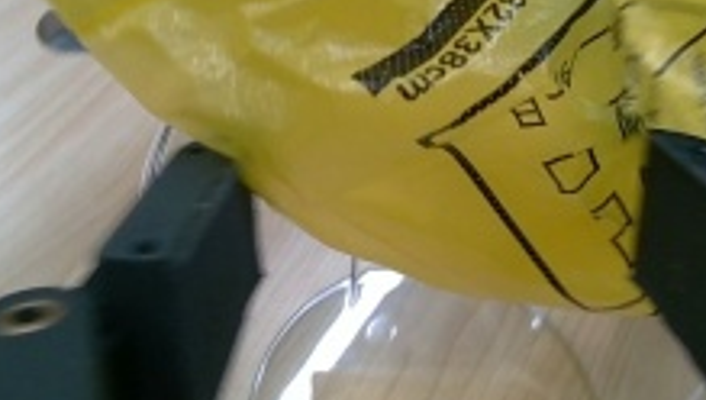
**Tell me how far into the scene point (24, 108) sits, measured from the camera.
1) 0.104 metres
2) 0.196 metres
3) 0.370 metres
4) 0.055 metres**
3)

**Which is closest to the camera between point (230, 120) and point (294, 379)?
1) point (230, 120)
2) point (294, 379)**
1)

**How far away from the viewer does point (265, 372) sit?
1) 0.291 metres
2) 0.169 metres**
1)

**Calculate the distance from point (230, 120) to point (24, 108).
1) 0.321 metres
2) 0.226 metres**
1)

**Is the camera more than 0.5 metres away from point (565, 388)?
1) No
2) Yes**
1)

